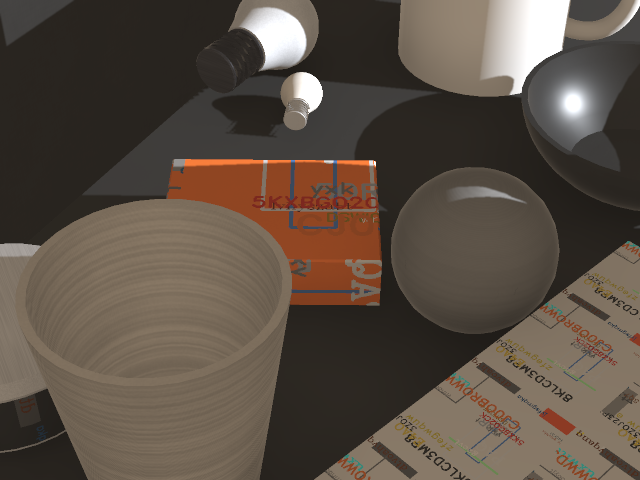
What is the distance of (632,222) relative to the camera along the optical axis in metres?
0.513

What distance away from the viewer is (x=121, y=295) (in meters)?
0.383

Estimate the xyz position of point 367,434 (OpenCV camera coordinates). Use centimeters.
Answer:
(1.8, 7.3, 41.7)

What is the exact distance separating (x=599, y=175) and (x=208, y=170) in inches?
6.76

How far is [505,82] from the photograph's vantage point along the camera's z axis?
0.588m

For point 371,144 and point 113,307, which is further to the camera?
point 371,144

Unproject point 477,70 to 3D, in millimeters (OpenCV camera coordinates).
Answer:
(82, -89, 583)

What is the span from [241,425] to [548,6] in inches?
12.53

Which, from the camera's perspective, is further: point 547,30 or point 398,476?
point 547,30

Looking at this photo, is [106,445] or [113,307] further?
[113,307]

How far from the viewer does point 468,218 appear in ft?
1.364

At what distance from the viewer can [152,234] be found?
1.230 ft

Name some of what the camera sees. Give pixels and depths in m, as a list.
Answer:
- ball (474, 250): 0.413 m

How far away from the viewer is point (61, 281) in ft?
1.183

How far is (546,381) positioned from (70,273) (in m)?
0.171

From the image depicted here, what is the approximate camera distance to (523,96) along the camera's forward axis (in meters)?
0.522

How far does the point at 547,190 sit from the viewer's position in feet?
1.742

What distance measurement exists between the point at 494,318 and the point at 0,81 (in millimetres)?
649
